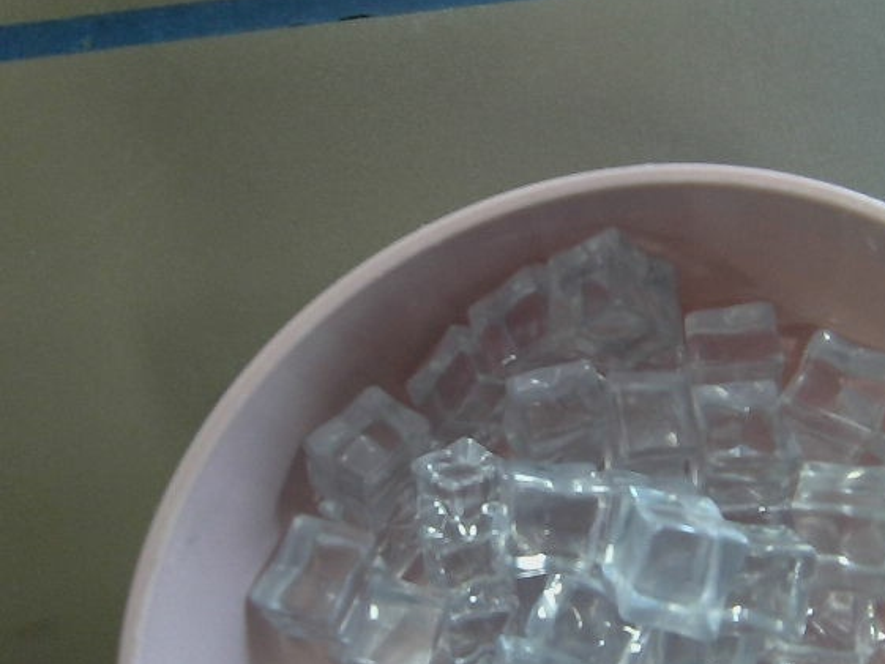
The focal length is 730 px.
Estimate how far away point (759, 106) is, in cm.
22.8
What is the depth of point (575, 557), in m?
0.17
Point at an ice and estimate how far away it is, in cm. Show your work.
Location: (303, 590)
Edges: (284, 633), (335, 522)
Span in pixels = √((335 - 284)² + (633 - 522)²) = 122 px
Physical span ≈ 2.9 cm
Distance = focal length · physical span / span in pixels = 730 · 2.9 / 122 = 17.4 cm
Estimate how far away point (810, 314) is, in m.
0.18
